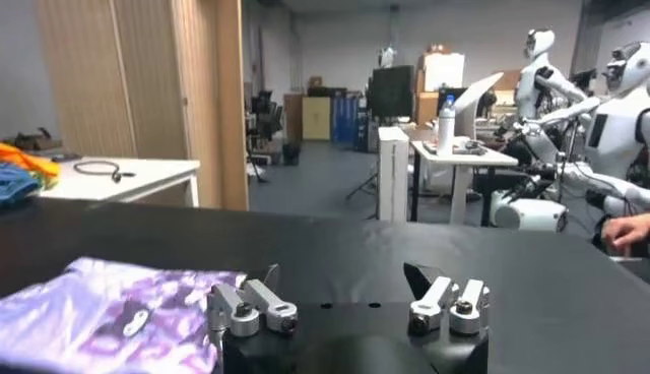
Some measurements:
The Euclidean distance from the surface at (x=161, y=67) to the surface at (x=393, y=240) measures 2.0 m.
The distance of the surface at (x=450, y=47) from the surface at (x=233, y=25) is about 5.4 m.
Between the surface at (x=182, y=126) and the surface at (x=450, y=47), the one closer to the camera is the surface at (x=182, y=126).
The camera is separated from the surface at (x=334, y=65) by 6.8 m.
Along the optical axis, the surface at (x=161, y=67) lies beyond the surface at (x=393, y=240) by 1.4 m.
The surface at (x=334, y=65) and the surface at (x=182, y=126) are 5.3 m apart.
